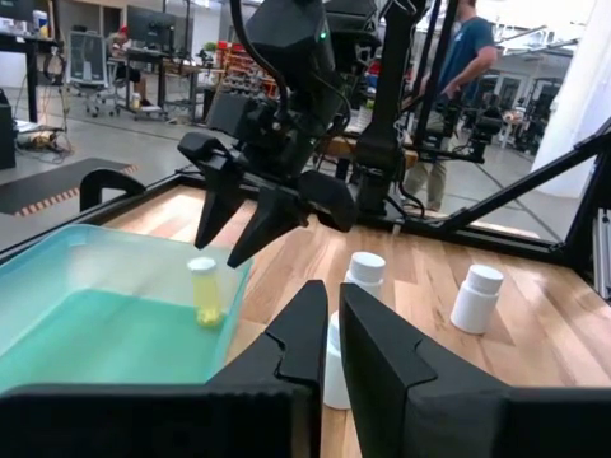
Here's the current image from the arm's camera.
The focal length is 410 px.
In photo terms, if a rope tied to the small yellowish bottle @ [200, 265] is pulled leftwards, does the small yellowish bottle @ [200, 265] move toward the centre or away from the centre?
away from the centre
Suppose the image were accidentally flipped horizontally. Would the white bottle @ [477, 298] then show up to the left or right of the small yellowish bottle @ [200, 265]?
left
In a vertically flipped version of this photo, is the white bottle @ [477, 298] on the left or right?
right
